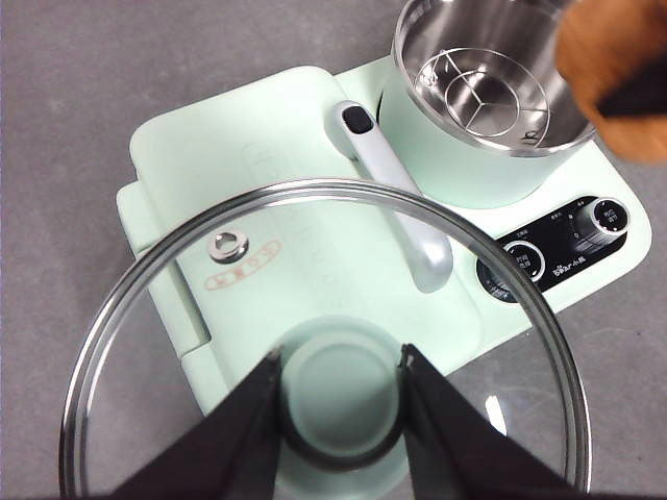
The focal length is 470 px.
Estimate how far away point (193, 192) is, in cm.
32.8
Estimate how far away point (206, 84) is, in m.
0.462
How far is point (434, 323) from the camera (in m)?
0.309
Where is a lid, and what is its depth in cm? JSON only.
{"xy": [297, 266], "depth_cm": 31.5}
